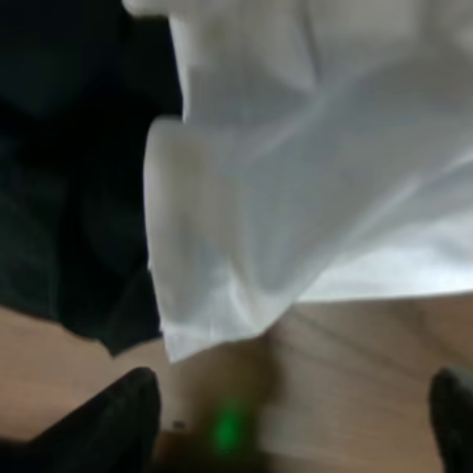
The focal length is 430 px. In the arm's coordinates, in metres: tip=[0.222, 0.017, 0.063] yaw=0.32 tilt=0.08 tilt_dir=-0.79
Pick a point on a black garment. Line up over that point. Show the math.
Black garment: at (25, 86)
Spot straight below the gripper: (287, 227)
Offset right in the picture ≈ -0.072 m
Offset up in the picture ≈ 0.054 m
Picture right, in the arm's axes = (cos(yaw), sin(yaw)) = (cos(0.32), sin(0.32)) = (0.949, 0.315)
Picture up, in the arm's axes = (-sin(yaw), cos(yaw)) = (-0.315, 0.949)
Move = offset right × picture right + offset up × picture up = -0.072 × (0.949, 0.315) + 0.054 × (-0.315, 0.949) = (-0.085, 0.029) m
Goal = tip + move = (0.222, 0.017) + (-0.085, 0.029) = (0.137, 0.046) m
Length of the move = √((-0.085)² + 0.029²) = 0.090 m
Lined up before the move (within 0.02 m)? 0.090 ≥ 0.02, so no
